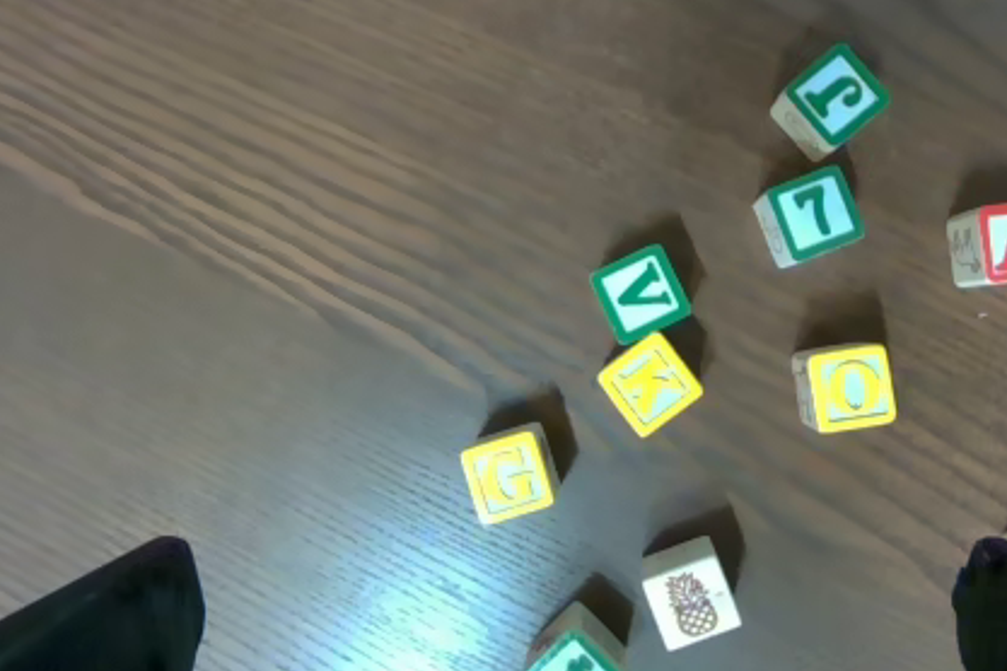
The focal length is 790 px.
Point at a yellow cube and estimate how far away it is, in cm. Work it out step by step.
Pixel: (653, 389)
Edge pixels: (626, 353), (674, 416)
Span in the image = √((674 - 626)² + (416 - 353)²) = 79 px
Real span ≈ 3.0 cm
Distance from the camera = focal length · real span / span in the image = 790 · 3.0 / 79 = 30.0 cm
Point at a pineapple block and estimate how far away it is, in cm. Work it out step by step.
Pixel: (687, 585)
Edge pixels: (649, 607), (724, 580)
Span in the image = √((724 - 649)² + (607 - 580)²) = 80 px
Real span ≈ 3.0 cm
Distance from the camera = focal length · real span / span in the image = 790 · 3.0 / 80 = 29.6 cm
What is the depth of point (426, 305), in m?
0.337
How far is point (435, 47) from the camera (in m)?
0.339
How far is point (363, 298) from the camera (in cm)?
33.8
